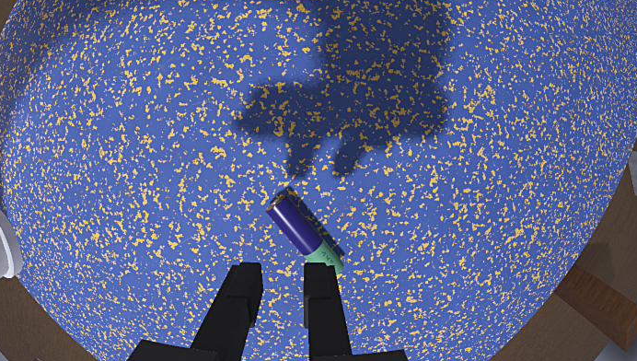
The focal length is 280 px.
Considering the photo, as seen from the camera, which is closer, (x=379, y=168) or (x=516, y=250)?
(x=379, y=168)

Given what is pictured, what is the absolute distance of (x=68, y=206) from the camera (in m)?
0.179

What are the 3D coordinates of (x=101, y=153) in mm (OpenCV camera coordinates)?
(-174, -23, 173)

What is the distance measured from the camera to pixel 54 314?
20.3 centimetres

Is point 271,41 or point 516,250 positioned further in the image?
point 516,250

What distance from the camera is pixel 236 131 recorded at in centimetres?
17.8

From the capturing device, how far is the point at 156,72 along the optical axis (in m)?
0.165

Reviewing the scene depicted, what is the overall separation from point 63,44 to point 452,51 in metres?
0.330

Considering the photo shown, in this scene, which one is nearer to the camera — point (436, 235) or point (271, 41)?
point (271, 41)

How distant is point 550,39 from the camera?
17.3 cm

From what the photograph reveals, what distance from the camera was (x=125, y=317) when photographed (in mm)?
204

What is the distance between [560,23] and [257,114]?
30.6 centimetres

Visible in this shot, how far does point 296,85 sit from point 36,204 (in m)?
0.288

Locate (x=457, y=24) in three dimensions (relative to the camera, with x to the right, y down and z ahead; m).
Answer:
(0.107, -0.119, 0.169)

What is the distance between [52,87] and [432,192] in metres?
0.339

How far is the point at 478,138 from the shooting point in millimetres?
188

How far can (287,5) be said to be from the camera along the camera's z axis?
0.533ft
